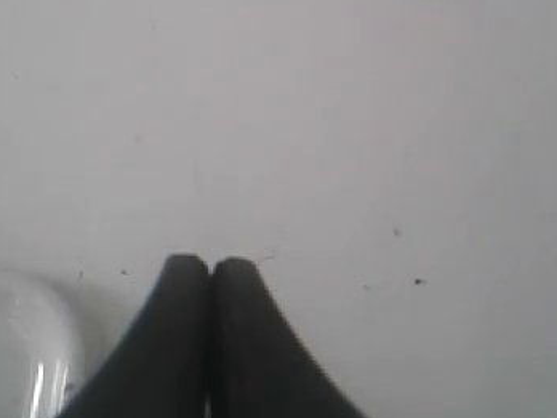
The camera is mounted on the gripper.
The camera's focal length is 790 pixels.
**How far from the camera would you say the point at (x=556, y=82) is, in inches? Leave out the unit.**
12.8

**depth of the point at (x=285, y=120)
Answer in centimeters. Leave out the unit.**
30.3

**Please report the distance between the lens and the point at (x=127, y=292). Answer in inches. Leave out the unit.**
11.0

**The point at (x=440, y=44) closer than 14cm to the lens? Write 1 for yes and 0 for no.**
0

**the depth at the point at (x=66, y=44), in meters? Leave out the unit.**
0.296

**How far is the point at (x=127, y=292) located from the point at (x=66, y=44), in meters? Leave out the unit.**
0.098

